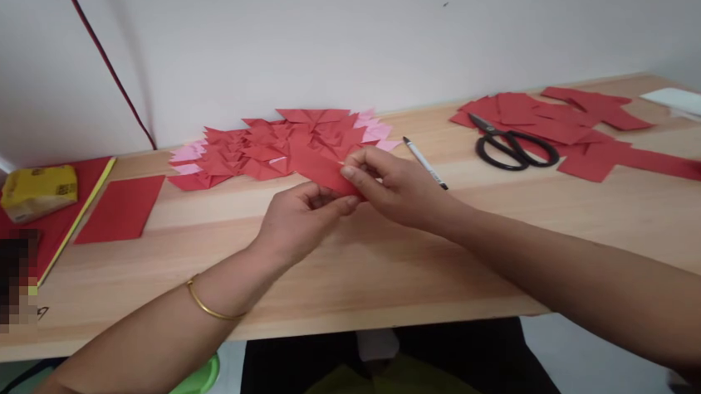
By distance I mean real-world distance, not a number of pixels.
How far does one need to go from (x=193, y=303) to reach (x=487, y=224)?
0.264 m

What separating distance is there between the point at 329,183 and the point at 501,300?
21.5cm

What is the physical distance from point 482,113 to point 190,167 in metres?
0.494

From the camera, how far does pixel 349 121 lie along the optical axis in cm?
43.3

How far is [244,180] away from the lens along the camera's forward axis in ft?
1.259

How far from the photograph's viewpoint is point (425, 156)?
41.3cm

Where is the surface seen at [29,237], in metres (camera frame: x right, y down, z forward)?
(-0.482, 0.089, 0.313)

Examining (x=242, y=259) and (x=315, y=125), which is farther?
(x=315, y=125)

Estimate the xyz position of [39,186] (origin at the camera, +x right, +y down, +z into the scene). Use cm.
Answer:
(-50.6, -1.7, 33.0)

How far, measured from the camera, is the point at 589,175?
1.301 feet

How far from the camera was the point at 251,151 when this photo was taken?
39.1 cm

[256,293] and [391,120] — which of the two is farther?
[391,120]

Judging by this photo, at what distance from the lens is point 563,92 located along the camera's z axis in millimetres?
498

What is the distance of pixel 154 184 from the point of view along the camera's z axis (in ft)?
1.242

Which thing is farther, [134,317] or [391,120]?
[391,120]

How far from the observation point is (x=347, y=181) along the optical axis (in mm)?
280

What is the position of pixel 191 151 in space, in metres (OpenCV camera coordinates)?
(-0.276, -0.102, 0.404)

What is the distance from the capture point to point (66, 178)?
36.2 centimetres

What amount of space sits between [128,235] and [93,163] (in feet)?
0.809

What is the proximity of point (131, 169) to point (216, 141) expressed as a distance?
6.89 inches

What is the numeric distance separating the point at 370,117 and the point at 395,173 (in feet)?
0.857
